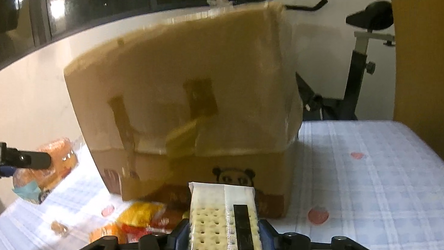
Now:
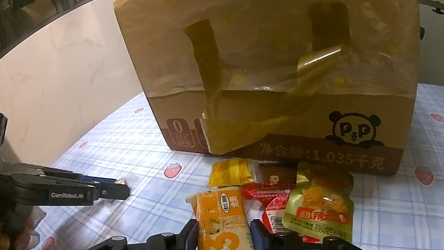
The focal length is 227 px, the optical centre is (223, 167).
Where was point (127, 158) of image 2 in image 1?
[77, 197]
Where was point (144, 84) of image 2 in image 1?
[87, 139]
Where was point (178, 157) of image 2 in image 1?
[113, 200]
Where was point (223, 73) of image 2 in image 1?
[134, 137]
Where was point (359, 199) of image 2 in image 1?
hidden
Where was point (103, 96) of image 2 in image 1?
[69, 133]
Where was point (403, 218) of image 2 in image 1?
out of view
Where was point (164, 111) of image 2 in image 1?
[101, 162]
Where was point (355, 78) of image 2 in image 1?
[225, 140]
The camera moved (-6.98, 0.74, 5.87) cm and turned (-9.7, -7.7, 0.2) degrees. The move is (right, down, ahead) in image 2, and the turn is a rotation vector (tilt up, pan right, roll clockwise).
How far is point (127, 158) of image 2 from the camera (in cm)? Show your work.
Match in image 1: (77, 197)
Lens distortion: too large to triangulate
Estimated depth ≈ 33.4 cm
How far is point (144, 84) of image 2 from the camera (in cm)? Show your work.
Match in image 1: (87, 139)
Lens distortion: too large to triangulate
Estimated depth ≈ 24.7 cm
